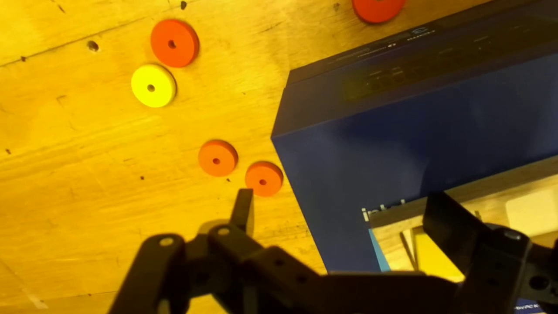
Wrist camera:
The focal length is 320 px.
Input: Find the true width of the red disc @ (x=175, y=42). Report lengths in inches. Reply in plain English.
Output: The red disc @ (x=175, y=42) measures 1.5 inches across.
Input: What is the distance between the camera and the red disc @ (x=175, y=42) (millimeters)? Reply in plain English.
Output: Measured from the camera, the red disc @ (x=175, y=42) is 256 millimeters away.
